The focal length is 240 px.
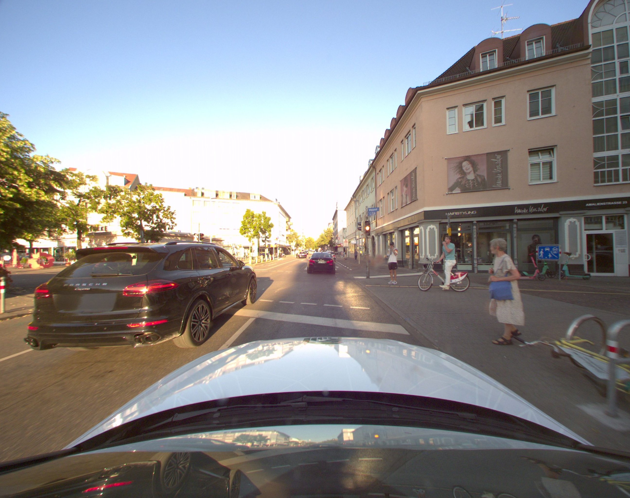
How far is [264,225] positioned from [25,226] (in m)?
29.9

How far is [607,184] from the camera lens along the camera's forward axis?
1154cm

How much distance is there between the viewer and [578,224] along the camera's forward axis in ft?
38.9

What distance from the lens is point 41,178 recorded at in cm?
965

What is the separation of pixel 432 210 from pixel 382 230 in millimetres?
9672

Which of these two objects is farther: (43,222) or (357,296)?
(43,222)

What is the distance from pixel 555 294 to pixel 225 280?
9.39 metres

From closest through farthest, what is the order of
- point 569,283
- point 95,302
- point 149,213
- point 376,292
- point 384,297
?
1. point 95,302
2. point 384,297
3. point 376,292
4. point 569,283
5. point 149,213

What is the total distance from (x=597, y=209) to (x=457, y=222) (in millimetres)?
6040

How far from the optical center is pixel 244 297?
6024 mm

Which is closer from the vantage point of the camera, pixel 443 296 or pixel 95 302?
pixel 95 302

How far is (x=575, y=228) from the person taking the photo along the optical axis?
11896mm

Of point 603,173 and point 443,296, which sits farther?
point 603,173

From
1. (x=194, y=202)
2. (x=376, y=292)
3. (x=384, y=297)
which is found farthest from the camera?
(x=194, y=202)

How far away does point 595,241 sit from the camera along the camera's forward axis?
1282cm

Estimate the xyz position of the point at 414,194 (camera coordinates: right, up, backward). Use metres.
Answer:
(6.39, 3.54, -15.86)

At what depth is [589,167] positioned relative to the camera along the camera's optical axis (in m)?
11.7

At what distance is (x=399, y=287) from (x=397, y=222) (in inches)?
429

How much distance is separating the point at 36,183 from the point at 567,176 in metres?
24.7

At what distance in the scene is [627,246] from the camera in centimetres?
1132

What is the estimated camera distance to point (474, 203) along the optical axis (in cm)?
1347

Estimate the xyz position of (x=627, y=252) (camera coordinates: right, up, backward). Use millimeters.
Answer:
(14793, -230, -11302)

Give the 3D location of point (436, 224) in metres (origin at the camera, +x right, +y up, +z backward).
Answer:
(7.03, 1.38, -14.20)
